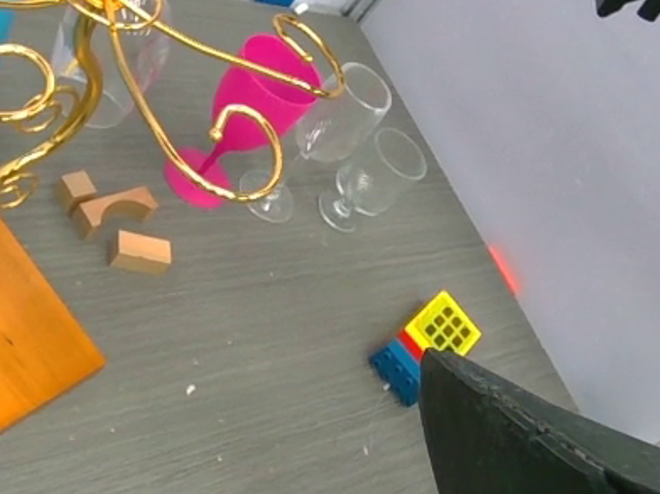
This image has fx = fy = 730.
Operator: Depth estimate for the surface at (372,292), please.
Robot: 81.9 centimeters
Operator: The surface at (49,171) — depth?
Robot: 64.3 centimeters
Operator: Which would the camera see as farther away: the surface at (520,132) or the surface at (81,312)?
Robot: The surface at (520,132)
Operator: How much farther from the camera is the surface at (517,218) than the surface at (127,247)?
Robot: 38.8 centimeters
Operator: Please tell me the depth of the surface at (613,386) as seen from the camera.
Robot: 93.9 centimeters
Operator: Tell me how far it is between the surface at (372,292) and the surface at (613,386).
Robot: 34.0 centimeters
